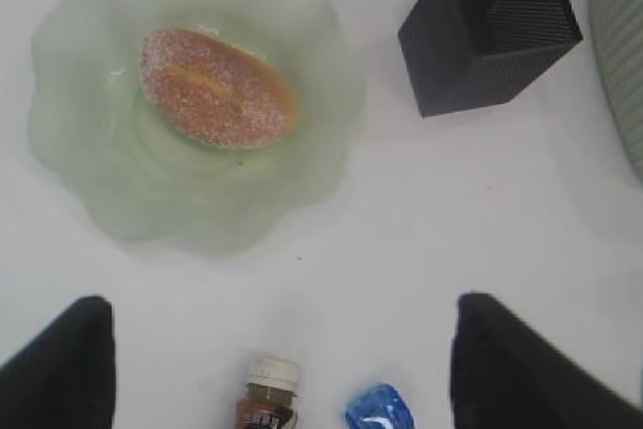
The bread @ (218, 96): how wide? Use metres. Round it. 0.07 m
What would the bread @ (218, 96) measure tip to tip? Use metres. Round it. 0.11 m
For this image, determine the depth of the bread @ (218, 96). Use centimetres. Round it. 47 cm
